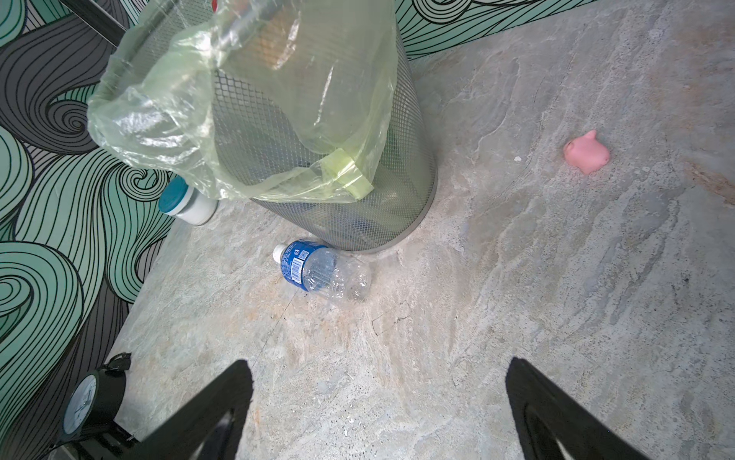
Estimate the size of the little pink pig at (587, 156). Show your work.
True span: about 3.9 cm
Endpoints: (576, 138), (596, 170)
Span in the image = sqrt((596 - 576)^2 + (170 - 138)^2) = 38 px
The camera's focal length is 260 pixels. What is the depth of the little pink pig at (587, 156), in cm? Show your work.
Depth = focal length * true span / span in the image = 260 * 3.9 / 38 = 26.7 cm
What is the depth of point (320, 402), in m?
0.323
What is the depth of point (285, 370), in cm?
36.2
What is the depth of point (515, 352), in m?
0.259
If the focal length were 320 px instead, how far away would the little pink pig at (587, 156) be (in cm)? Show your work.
Depth = focal length * true span / span in the image = 320 * 3.9 / 38 = 32.8 cm
